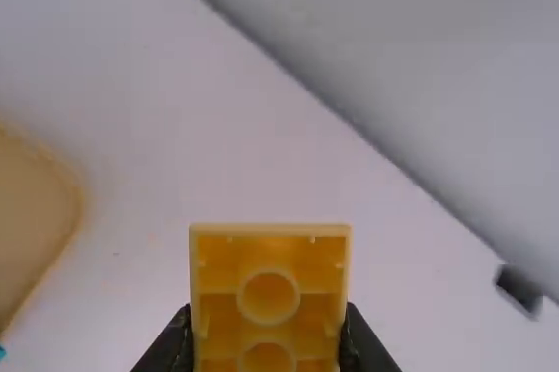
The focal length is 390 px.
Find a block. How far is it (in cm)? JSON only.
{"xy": [270, 283], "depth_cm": 8.0}
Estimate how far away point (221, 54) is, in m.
0.29
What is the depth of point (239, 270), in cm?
7.8
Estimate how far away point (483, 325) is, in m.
0.36
